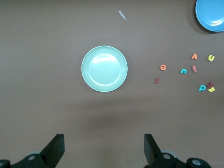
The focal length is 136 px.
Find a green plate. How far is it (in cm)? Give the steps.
Position in the image: (104, 68)
Edges: (104, 45), (104, 92)
Size in pixels = 92 − 45 = 47 px
Real size ≈ 20.0 cm
Distance from the camera = focal length × real size / size in pixels = 136 × 20.0 / 47 = 57.9 cm
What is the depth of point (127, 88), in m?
0.617
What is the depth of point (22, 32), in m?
0.580
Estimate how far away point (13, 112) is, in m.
0.623
